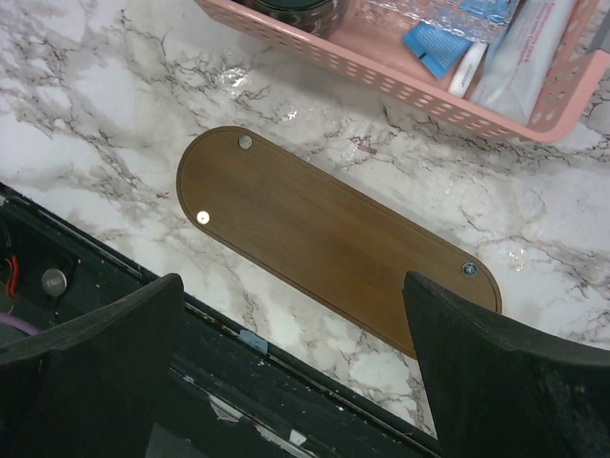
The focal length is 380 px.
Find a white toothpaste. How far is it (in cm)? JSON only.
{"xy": [509, 88], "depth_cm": 28.1}
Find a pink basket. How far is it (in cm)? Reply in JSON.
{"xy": [367, 61], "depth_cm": 23.9}
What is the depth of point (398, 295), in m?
0.316
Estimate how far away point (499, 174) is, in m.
0.320
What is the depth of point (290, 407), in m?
0.369
